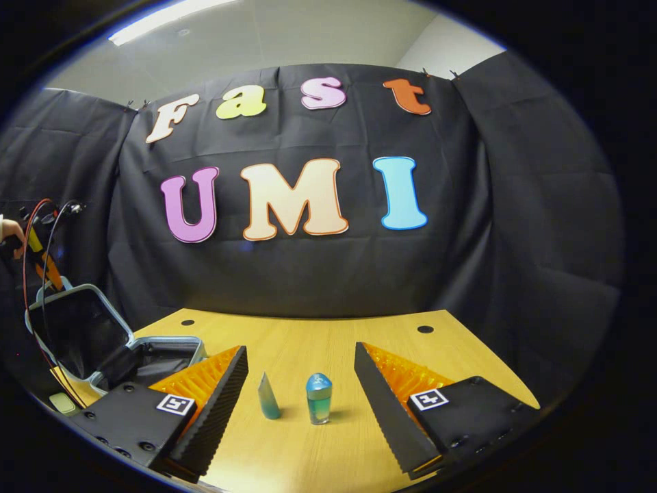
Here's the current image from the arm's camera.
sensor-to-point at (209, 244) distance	752 mm.
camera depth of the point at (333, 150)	758 mm.
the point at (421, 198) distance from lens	747 mm.
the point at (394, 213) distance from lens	752 mm.
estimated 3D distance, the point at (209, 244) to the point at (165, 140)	670 mm.
